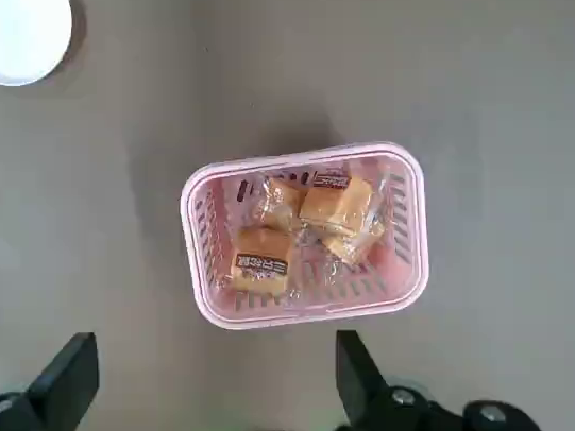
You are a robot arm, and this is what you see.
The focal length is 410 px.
* **left/right shift for the pink basket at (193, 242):** Left 4.8 cm.
* **the pink basket approach depth from fingertips:** 31.4 cm.
